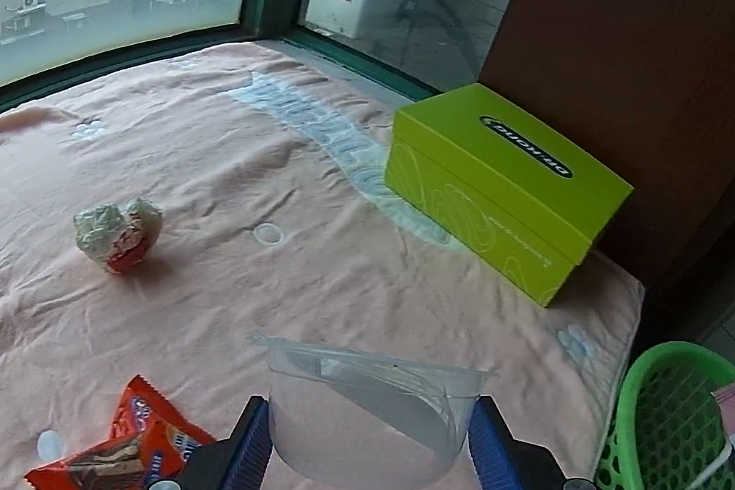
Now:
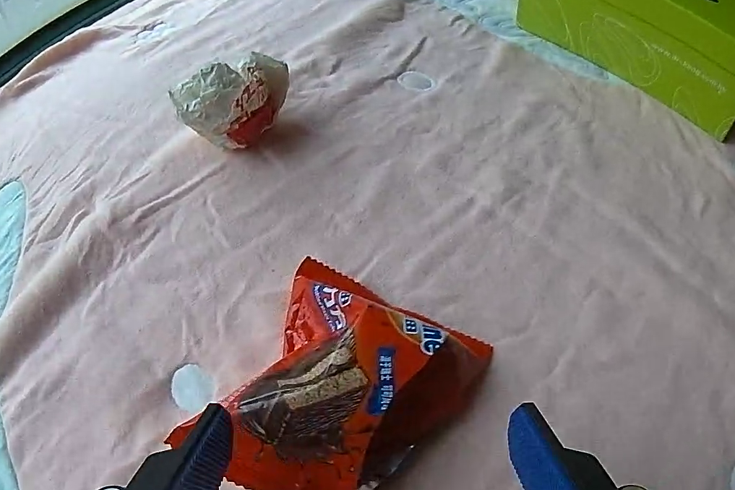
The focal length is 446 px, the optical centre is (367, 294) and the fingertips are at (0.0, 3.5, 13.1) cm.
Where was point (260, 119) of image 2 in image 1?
[133, 255]
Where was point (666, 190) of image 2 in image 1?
[455, 355]
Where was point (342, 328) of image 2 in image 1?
[141, 431]
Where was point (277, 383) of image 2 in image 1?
[94, 457]
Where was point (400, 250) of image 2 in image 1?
[205, 381]
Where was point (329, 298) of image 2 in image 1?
[139, 409]
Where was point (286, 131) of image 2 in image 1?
[153, 265]
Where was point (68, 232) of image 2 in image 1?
out of view
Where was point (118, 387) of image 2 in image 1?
[4, 434]
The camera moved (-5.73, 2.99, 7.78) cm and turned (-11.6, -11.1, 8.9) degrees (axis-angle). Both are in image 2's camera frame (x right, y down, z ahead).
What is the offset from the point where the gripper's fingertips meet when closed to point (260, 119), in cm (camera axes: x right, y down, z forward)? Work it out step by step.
Match in image 1: (133, 255)
Lens distortion: too large to triangulate
Estimated depth ≈ 22.5 cm
Right of the camera ≈ -5.8 cm
Down from the camera ≈ -9.5 cm
From the fingertips = (right, down, depth) - fingertips = (-5.8, -9.5, 22.5) - (0.0, 3.5, 13.1) = (-5.8, -13.0, 9.4) cm
Would the fingertips close on that exact spot? no
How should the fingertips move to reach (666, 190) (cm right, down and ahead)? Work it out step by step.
Match in image 1: (455, 355)
Lens distortion: too large to triangulate
Estimated depth ≈ 22.2 cm
Right of the camera ≈ 18.3 cm
Down from the camera ≈ -6.4 cm
From the fingertips = (right, down, depth) - fingertips = (18.3, -6.4, 22.2) - (0.0, 3.5, 13.1) = (18.3, -9.9, 9.1) cm
Would the fingertips close on that exact spot? no
